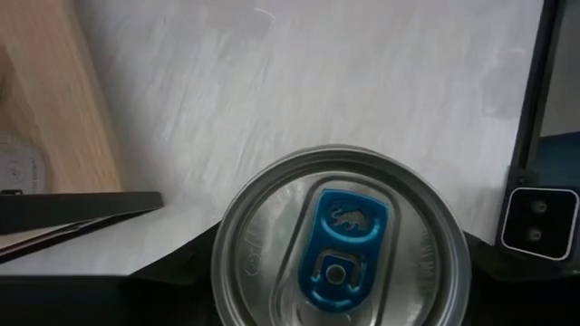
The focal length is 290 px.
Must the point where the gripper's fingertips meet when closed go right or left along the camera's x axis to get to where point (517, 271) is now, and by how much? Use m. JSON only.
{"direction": "right", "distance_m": 0.036}

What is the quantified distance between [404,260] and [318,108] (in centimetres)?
15.3

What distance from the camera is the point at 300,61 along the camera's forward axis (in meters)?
0.213

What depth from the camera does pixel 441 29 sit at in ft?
0.740

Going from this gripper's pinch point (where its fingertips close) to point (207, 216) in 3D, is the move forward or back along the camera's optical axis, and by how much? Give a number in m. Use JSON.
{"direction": "forward", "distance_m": 0.089}

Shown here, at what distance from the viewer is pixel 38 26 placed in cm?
16.4

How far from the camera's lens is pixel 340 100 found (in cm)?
21.3

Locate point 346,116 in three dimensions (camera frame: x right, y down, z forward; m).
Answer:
(0.039, -0.036, 0.213)

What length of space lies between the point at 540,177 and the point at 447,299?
215 mm

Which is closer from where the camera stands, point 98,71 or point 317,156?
point 317,156

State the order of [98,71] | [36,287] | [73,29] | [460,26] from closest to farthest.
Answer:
[36,287]
[73,29]
[98,71]
[460,26]

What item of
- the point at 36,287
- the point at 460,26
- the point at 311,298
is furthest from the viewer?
the point at 460,26

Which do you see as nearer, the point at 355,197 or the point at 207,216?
the point at 355,197

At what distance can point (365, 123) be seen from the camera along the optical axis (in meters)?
0.214

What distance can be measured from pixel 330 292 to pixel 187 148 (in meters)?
0.160

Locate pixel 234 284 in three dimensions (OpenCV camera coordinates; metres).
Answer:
(-0.014, 0.028, 0.070)

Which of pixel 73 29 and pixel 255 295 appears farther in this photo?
pixel 73 29

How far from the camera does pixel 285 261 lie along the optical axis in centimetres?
7.1

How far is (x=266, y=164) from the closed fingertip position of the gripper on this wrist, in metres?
0.101

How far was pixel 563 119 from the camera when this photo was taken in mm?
228

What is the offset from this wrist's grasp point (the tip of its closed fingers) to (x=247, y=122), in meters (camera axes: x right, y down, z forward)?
(-0.041, -0.049, 0.096)

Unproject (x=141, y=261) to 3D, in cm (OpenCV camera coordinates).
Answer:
(-9.9, 6.3, 19.2)

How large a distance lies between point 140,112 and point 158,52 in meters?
0.045

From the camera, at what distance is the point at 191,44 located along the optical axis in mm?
206

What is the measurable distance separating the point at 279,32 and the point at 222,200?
0.128 meters

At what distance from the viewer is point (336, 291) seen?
0.069 meters

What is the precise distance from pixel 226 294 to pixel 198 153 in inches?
5.77
